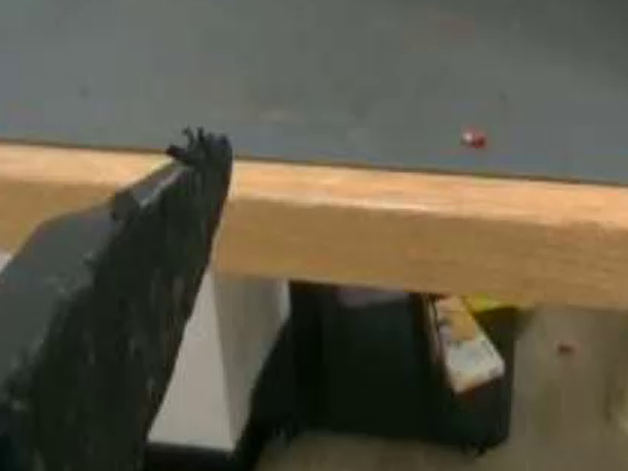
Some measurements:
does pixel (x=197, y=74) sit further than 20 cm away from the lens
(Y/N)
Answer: Y
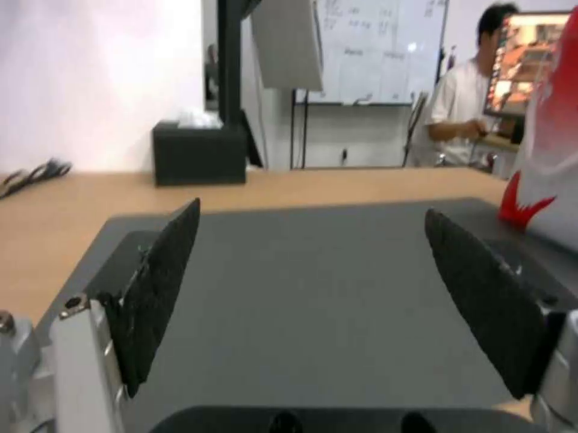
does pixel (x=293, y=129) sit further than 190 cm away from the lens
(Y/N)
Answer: Y
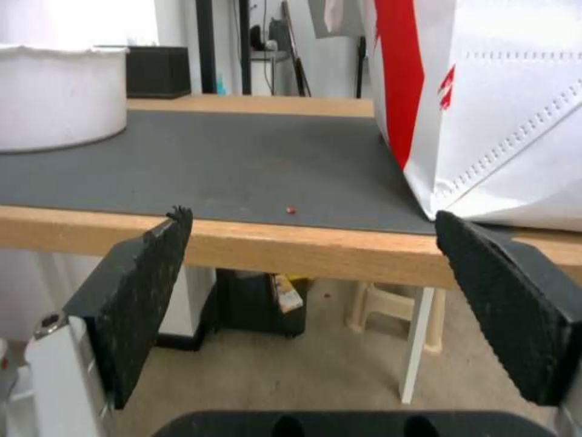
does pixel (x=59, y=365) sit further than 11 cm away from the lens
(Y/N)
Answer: N
